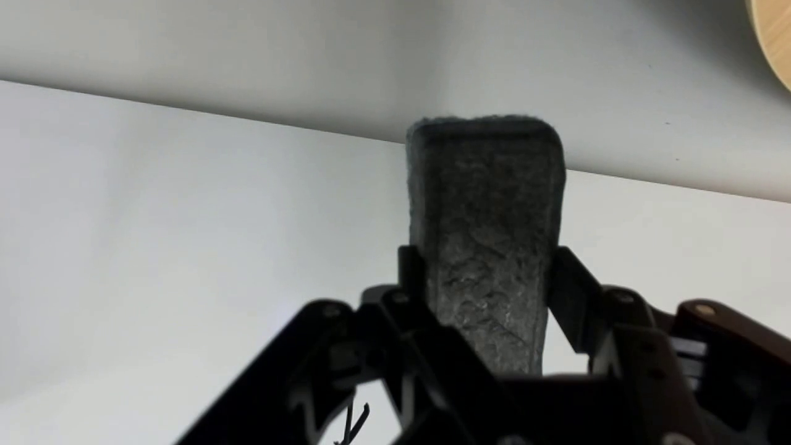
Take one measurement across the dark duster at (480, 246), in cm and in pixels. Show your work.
Physical span ≈ 4.8 cm
Opposite edges: (417, 248), (557, 244)
Apparent span = √((557 - 417)² + (248 - 244)²) = 140 px
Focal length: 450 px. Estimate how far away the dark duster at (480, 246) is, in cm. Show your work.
Depth = focal length · physical span / apparent span = 450 · 4.8 / 140 = 15.4 cm
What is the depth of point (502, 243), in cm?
15.2
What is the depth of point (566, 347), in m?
0.348
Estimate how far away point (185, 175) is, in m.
0.360
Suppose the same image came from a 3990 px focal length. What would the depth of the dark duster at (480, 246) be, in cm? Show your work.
Depth = focal length · physical span / apparent span = 3990 · 4.8 / 140 = 136.8 cm
